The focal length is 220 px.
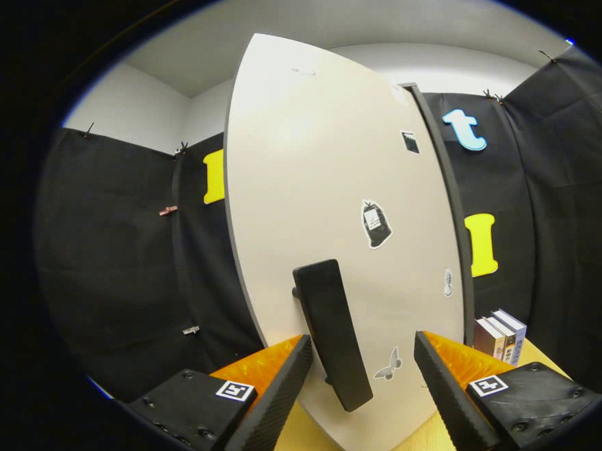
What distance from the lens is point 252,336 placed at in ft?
2.904

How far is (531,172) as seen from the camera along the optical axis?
1.942 ft

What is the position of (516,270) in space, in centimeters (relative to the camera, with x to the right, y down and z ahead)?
(95.0, 22.5, 64.2)

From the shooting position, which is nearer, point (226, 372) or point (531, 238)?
point (226, 372)

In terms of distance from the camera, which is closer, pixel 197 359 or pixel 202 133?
pixel 197 359

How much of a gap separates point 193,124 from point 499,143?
1.782 meters

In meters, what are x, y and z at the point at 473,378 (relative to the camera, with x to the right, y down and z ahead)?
(0.072, 0.082, 0.055)

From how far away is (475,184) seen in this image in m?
0.725

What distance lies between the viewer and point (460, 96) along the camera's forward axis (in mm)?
751

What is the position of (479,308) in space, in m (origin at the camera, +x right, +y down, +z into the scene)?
(0.770, 0.427, 0.697)

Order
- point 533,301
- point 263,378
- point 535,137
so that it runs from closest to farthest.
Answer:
1. point 263,378
2. point 535,137
3. point 533,301

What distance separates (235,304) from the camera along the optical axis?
3.021 feet

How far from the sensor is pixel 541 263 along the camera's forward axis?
562 millimetres

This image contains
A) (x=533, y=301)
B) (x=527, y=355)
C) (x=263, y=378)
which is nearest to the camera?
(x=263, y=378)

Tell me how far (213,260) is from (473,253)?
45.36 inches

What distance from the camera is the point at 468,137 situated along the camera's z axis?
0.728 metres

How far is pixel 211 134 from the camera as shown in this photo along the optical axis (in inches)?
45.58

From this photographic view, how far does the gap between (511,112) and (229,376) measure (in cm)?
142.2

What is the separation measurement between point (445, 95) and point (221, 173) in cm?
119.5

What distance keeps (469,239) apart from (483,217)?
0.133m

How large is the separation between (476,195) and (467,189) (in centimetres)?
5.2

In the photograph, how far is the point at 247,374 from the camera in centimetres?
9.2

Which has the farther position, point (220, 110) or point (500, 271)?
point (220, 110)
